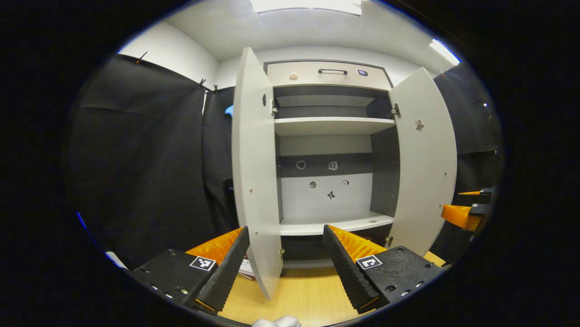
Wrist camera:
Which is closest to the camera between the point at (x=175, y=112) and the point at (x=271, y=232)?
The point at (x=271, y=232)
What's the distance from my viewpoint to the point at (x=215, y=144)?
89.1 centimetres
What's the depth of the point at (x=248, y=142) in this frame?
23.7 centimetres
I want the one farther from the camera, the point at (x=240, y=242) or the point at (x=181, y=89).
The point at (x=181, y=89)
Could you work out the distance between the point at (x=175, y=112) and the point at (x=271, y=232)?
87.5 centimetres
